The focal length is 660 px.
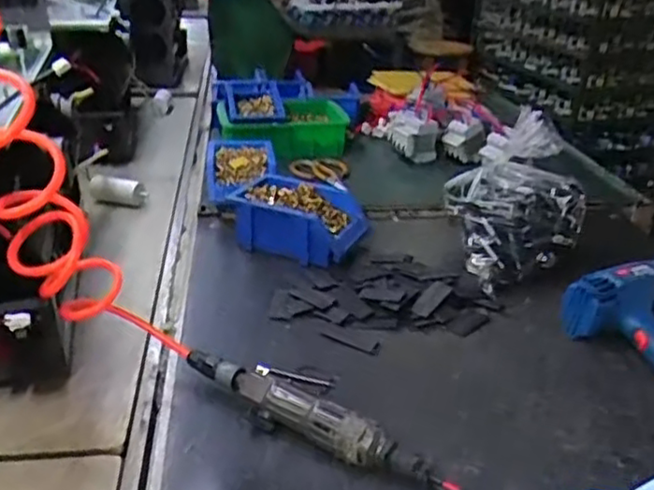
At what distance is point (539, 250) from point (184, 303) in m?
0.464

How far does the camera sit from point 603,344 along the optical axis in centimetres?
75.2

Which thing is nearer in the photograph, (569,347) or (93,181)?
(569,347)

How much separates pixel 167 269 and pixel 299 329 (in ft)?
0.757

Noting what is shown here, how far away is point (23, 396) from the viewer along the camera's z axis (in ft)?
2.180

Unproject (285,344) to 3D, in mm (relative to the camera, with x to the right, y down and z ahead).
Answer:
(-47, 114, 755)

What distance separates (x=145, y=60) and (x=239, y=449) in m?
1.372

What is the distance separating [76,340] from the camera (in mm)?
727

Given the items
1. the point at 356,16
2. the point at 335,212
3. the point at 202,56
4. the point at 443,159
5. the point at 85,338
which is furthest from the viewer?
the point at 356,16

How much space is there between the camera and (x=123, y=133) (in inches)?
48.60

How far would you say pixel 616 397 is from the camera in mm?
676

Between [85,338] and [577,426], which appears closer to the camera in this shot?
[577,426]

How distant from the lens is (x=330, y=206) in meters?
0.951

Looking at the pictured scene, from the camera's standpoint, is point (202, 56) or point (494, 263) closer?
point (494, 263)

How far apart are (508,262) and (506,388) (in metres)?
0.218

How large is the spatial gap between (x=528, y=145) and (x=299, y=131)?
0.458 metres

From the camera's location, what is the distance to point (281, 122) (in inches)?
47.87

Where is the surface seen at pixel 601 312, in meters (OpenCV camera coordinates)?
(0.305, 0.076, 0.734)

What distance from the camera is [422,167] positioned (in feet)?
4.086

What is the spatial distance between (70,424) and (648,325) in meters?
0.612

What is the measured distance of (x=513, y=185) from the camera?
89.1cm

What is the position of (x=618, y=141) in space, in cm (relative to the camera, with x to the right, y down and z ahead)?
(100.8, -35.7, 227.6)

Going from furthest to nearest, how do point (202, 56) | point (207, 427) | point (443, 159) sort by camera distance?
point (202, 56), point (443, 159), point (207, 427)
